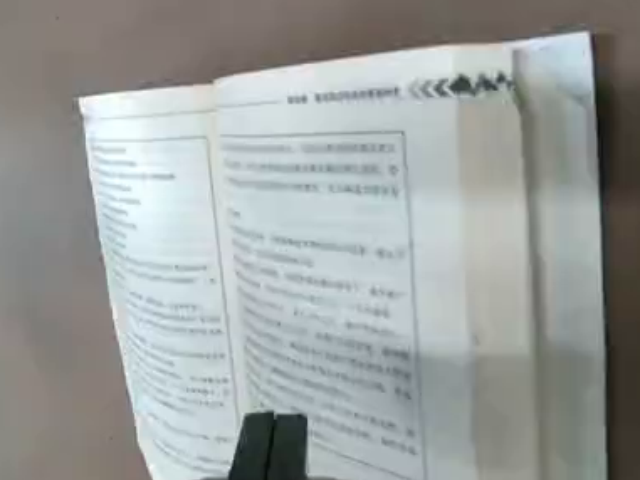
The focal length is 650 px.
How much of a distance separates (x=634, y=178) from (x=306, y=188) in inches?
4.23

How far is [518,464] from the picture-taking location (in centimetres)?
20.1

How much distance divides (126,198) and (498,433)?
0.714ft

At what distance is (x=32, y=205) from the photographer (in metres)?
0.588

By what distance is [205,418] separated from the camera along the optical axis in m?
0.333

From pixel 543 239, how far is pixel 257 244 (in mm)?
115

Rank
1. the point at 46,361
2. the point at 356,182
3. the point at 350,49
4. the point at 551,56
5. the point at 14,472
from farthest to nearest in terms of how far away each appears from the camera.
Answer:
the point at 14,472, the point at 46,361, the point at 350,49, the point at 356,182, the point at 551,56

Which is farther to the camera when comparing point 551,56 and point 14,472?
point 14,472

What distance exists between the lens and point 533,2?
0.189 metres

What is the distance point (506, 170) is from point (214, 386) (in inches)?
7.86

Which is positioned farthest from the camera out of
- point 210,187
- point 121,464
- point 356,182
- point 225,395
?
point 121,464

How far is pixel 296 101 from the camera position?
231mm

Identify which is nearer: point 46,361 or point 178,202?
point 178,202

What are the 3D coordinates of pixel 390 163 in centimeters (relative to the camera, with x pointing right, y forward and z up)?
(2.2, 20.3, 2.4)

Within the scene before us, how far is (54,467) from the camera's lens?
2.314 ft

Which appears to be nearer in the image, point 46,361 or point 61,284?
point 61,284

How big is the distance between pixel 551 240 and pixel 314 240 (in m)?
0.082

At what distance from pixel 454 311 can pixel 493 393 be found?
28 millimetres

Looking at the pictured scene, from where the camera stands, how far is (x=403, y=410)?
0.719ft

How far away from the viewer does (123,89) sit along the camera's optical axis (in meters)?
0.404

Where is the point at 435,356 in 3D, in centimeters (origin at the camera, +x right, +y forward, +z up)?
(3.6, 20.4, -3.6)

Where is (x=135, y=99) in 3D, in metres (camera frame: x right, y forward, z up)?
(-0.089, 0.311, 0.068)

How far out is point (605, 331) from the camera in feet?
0.634
